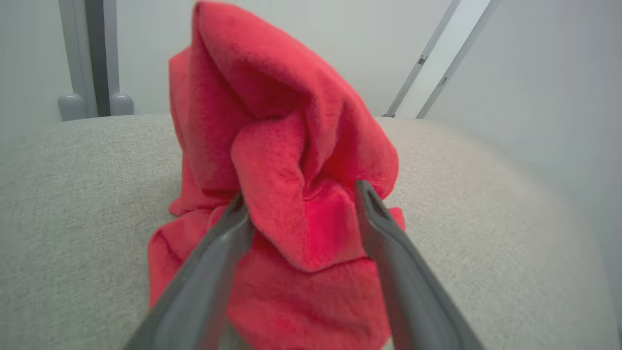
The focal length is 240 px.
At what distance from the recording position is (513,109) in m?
0.71

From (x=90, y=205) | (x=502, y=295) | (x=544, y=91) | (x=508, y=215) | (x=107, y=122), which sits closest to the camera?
(x=90, y=205)

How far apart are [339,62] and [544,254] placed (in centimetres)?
67.3

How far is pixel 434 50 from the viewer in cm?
96.3

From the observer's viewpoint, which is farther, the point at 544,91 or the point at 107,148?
the point at 544,91

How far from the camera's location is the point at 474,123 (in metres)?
0.81

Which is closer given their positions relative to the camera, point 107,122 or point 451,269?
point 451,269

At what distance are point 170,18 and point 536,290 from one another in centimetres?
64.8

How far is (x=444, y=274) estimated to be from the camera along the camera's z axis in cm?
18.8

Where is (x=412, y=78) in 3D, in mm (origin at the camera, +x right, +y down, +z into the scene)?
(458, -421, 1036)

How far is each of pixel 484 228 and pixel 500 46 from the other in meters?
0.78

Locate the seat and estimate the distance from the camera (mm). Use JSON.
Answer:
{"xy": [73, 194], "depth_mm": 159}

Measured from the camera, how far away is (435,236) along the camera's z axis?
0.22 meters

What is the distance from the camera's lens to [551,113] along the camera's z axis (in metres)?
0.63

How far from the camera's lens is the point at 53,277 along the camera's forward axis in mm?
119

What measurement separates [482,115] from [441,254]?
2.623ft

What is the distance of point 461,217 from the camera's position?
10.50 inches

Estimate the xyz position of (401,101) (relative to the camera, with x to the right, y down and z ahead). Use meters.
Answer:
(0.435, -0.341, 1.109)
